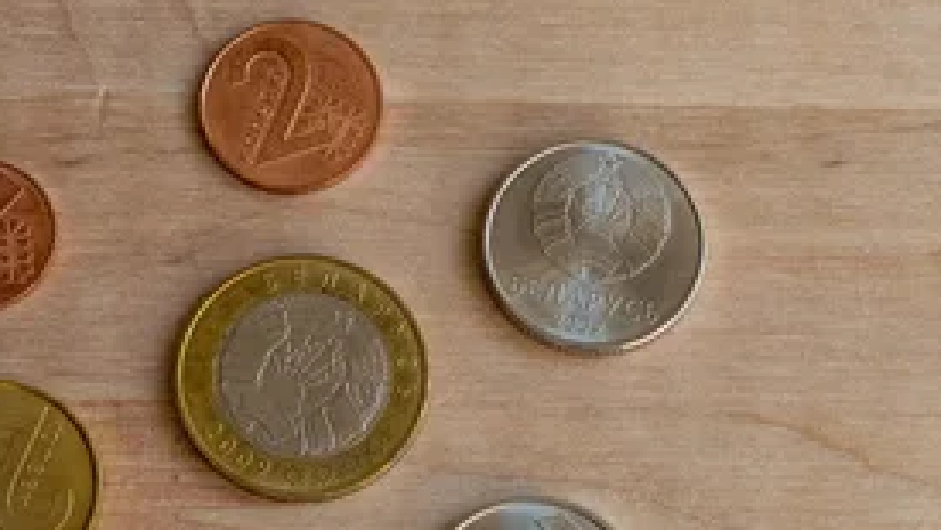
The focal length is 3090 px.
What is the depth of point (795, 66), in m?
0.299
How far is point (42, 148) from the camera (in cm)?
29.4
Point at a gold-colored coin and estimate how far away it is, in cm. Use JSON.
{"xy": [302, 377], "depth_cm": 28.7}
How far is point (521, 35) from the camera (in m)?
0.298
